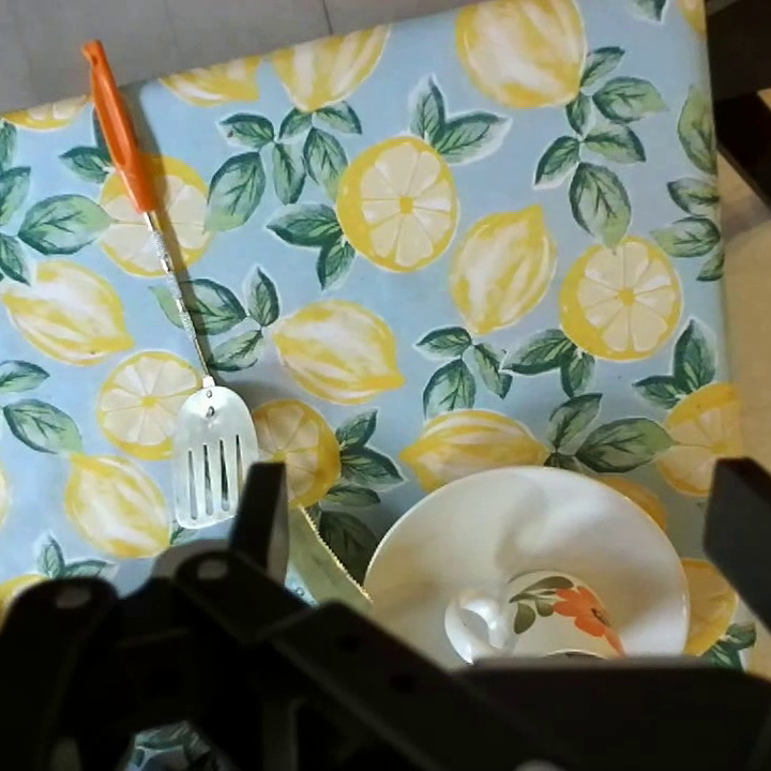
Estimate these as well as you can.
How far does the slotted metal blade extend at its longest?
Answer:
3.6 in
